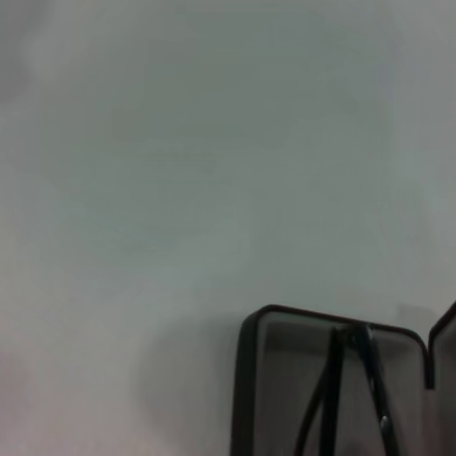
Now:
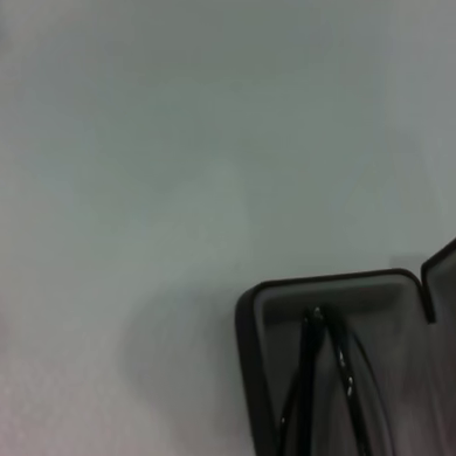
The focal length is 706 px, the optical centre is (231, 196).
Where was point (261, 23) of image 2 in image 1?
[233, 90]
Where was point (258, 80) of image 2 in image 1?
[230, 145]
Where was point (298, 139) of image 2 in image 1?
[269, 204]
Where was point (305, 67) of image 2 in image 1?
[277, 131]
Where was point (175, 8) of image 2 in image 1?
[147, 77]
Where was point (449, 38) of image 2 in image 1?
[423, 99]
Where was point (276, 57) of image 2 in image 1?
[248, 123]
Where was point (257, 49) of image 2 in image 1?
[229, 115]
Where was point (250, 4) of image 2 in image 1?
[222, 70]
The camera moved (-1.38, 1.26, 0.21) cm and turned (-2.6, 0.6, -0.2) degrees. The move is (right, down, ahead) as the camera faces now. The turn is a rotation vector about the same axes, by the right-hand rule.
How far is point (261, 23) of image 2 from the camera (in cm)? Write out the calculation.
In image 1: (233, 90)
Lens distortion: small
Corrected for the turn = (233, 90) rotated by (2.6, -0.6, 0.2) degrees = (226, 57)
Shift in x = 226 - 261 = -35 px
Pixels from centre = 226 - 231 = -5 px
Depth = (focal length · move right - pixels from centre · move ahead) / shift = (706 · (-1.38) - (-5) · 0.21) / (-35) = (-974.28 - (-1.05)) / (-35) = -973.23 / (-35) = 27.8 cm
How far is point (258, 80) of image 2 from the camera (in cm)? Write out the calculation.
In image 1: (230, 145)
Lens distortion: small
Corrected for the turn = (230, 145) rotated by (2.6, -0.6, 0.2) degrees = (223, 113)
Shift in x = 223 - 258 = -35 px
Pixels from centre = 223 - 231 = -8 px
Depth = (focal length · move right - pixels from centre · move ahead) / shift = (706 · (-1.38) - (-8) · 0.21) / (-35) = (-974.28 - (-1.68)) / (-35) = -972.6 / (-35) = 27.8 cm
